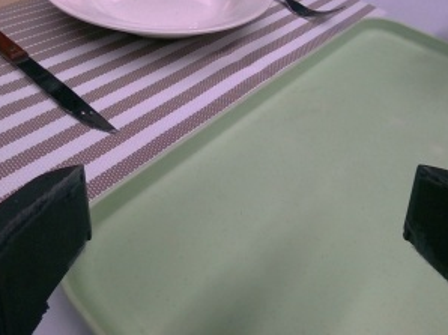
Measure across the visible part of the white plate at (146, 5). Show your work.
Actual size ≈ 17.2 cm
Edges: (54, 6), (268, 6)
Apparent size = 268 - 54 = 214 px
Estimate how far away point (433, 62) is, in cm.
31.0
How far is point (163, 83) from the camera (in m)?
0.253
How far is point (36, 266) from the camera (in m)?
0.064
